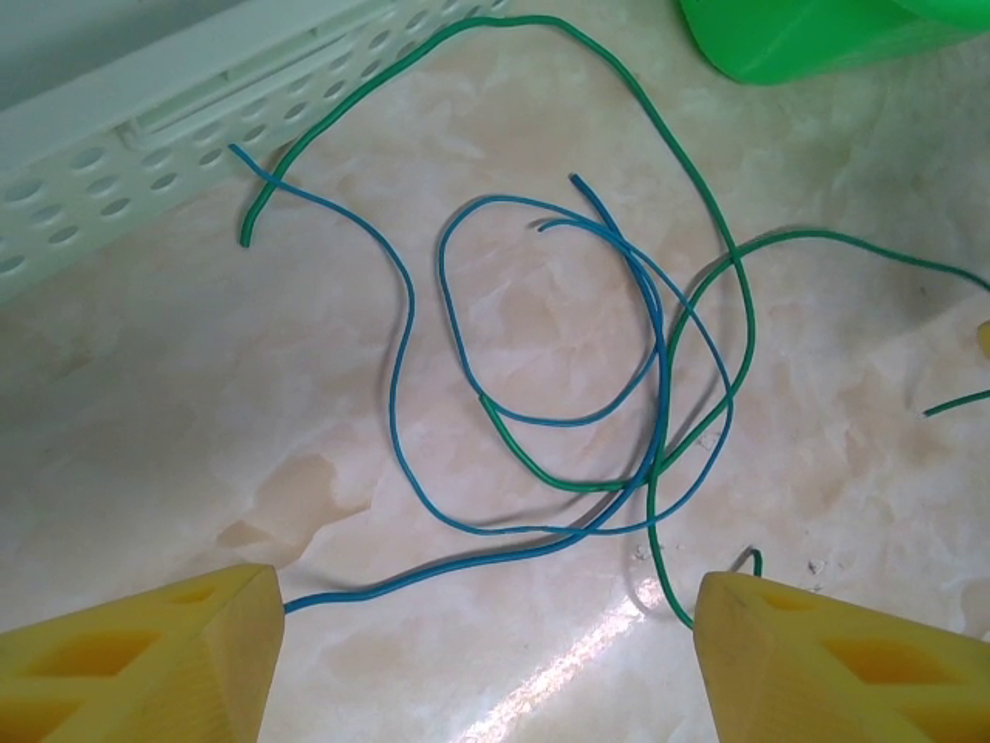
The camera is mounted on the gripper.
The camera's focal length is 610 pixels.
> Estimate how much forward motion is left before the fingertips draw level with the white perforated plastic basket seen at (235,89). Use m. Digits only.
0.087
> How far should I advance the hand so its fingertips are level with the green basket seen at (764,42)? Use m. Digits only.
0.206
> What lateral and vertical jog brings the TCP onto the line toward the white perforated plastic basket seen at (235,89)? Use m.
0.060 left, 0.070 up
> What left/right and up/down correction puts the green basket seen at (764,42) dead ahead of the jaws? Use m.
0.109 right, 0.086 up
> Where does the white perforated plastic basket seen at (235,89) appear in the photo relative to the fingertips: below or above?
above
